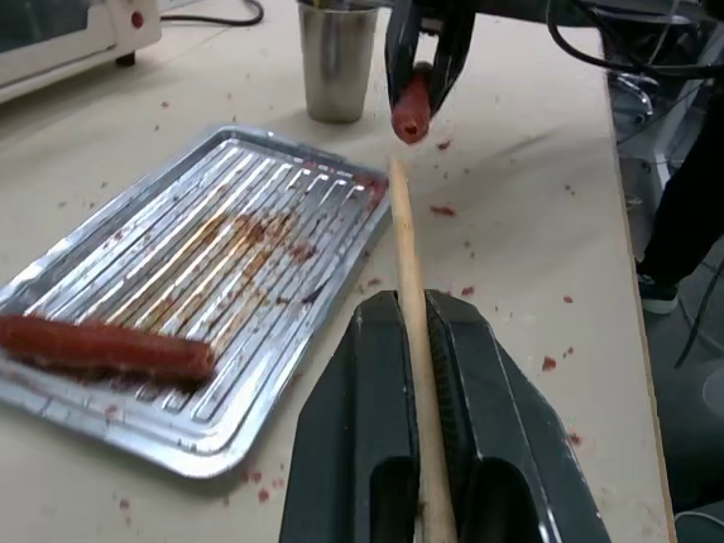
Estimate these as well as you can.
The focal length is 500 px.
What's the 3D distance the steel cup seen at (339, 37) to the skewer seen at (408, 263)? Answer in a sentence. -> The straight-line distance between the steel cup seen at (339, 37) and the skewer seen at (408, 263) is 0.306 m.
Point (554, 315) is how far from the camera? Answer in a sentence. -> The camera sees point (554, 315) at a depth of 0.253 m.
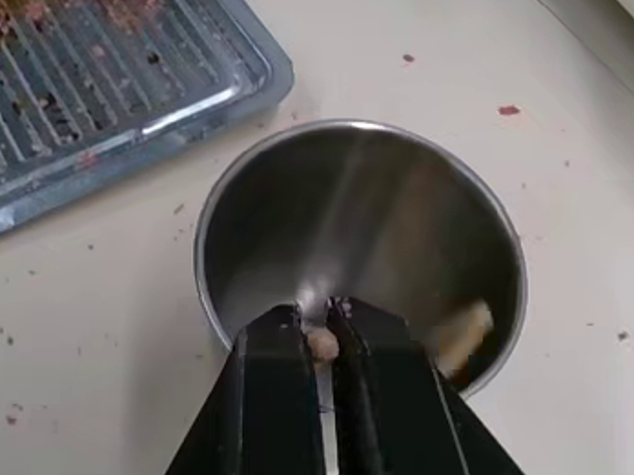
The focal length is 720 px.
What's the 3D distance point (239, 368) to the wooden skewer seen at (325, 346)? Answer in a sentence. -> The straight-line distance between point (239, 368) and the wooden skewer seen at (325, 346) is 0.016 m.
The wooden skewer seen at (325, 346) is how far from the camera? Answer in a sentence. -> The camera sees the wooden skewer seen at (325, 346) at a depth of 0.089 m.
